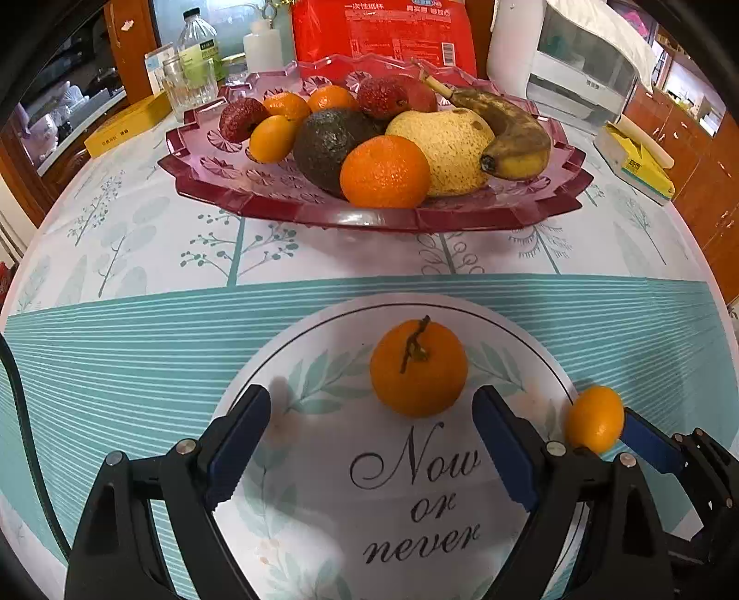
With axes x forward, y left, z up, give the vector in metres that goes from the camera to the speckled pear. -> (0.129, -0.044, 0.088)
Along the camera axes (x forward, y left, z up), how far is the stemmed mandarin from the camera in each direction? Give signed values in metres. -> (0.099, -0.019, -0.020)
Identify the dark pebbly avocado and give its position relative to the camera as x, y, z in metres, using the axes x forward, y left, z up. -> (0.142, 0.021, 0.095)
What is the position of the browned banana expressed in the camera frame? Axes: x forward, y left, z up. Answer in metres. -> (0.121, -0.077, 0.101)
